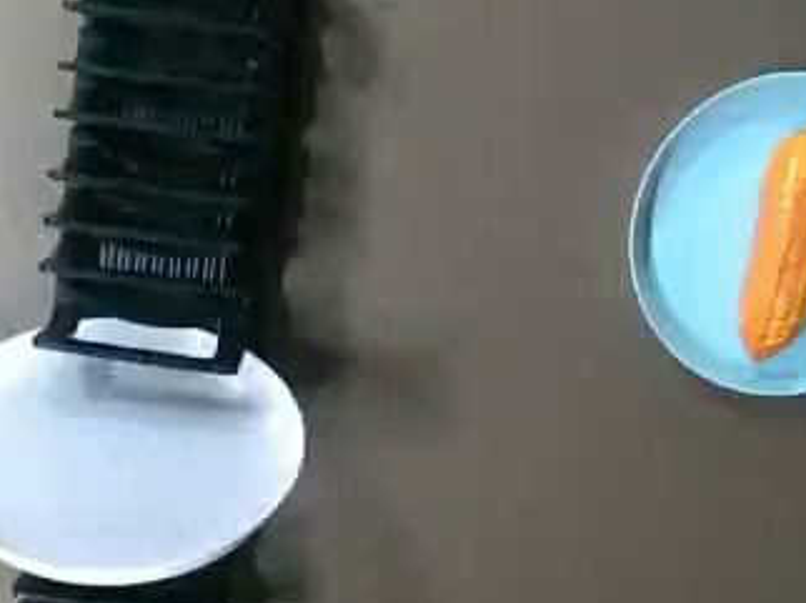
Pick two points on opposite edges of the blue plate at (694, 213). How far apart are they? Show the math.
True span: about 18.6 cm
Edges: (788, 73), (788, 394)
Span in the image = 394 - 73 = 321 px
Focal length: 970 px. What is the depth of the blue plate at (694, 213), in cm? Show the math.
Distance = focal length * true span / span in the image = 970 * 18.6 / 321 = 56.2 cm
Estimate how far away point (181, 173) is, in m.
0.51
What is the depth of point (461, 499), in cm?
59.4
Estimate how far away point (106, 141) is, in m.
0.51
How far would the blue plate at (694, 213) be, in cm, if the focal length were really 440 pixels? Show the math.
Distance = focal length * true span / span in the image = 440 * 18.6 / 321 = 25.5 cm
